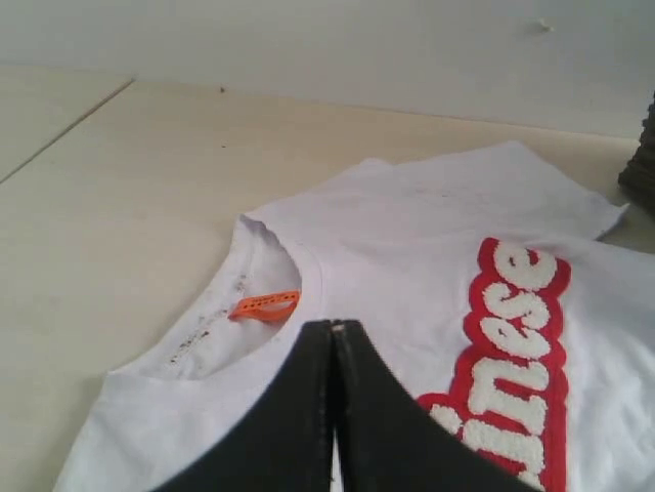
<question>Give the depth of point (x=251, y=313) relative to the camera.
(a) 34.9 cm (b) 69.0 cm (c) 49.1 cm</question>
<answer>(a)</answer>
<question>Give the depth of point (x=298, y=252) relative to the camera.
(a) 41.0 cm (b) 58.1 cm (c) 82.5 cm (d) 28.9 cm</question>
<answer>(a)</answer>
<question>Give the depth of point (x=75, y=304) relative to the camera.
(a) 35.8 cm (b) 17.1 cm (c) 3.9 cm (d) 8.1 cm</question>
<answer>(a)</answer>
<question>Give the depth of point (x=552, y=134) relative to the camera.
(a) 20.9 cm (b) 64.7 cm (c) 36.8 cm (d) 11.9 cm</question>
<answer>(b)</answer>
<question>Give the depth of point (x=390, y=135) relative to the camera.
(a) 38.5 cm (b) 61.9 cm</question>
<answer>(b)</answer>
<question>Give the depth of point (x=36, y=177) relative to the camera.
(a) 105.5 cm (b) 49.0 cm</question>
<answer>(b)</answer>
